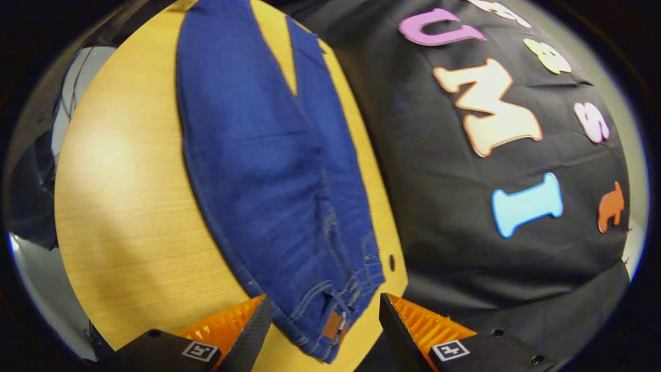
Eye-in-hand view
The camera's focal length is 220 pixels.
Q: What distance separates pixel (331, 174) from the camera, in centimetres?
A: 41.8 centimeters
Q: Pixel (351, 88) — depth, in centimetres?
A: 81.1 centimeters
Q: If you measured straight from pixel (331, 174) to pixel (351, 88) with a ruler, what would you get, in centimetres?
A: 59.3 centimeters
Q: Pixel (341, 227) is less than 50 centimeters from camera, true?
A: yes
Q: What's nearer the camera in this picture, pixel (334, 153) or pixel (466, 145)?
A: pixel (334, 153)
Q: Depth of pixel (448, 139) from the viewer, in centimetres?
A: 62.1 centimeters
